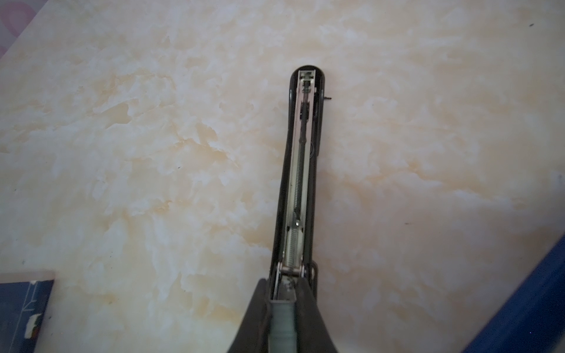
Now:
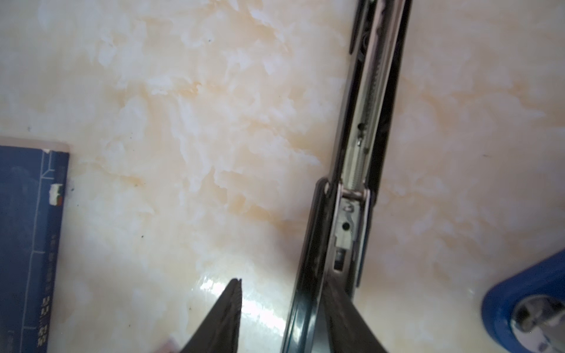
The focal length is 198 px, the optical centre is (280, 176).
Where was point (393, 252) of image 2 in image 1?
[351, 334]
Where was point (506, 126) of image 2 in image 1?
[414, 196]
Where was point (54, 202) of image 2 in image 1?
[29, 335]
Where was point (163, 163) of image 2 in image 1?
[137, 276]
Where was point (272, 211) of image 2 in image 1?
[234, 308]
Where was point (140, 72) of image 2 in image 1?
[124, 199]
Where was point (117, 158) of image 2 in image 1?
[96, 278]
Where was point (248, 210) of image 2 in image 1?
[212, 311]
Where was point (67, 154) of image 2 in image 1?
[51, 282]
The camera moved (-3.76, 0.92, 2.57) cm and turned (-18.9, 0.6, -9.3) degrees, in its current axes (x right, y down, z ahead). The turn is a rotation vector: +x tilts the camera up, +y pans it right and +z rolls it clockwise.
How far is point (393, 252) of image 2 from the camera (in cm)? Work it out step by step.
In image 1: (351, 334)
Lens distortion: small, but non-square pixels can throw off triangulation
Depth: about 12.0 cm
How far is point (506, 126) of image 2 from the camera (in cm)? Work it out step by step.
In image 1: (414, 196)
Lens distortion: small
Without the rotation = (414, 196) rotated by (18.9, -0.6, 9.3) degrees = (412, 152)
Disparity in x = 412 - 506 = -94 px
Pixels from centre = 412 - 280 = 132 px
Depth = (focal length * move right - pixels from centre * move ahead) / disparity = (198 * (-3.76) - 132 * 2.57) / (-94) = (-744.48 - 339.24) / (-94) = -1083.72 / (-94) = 11.5 cm
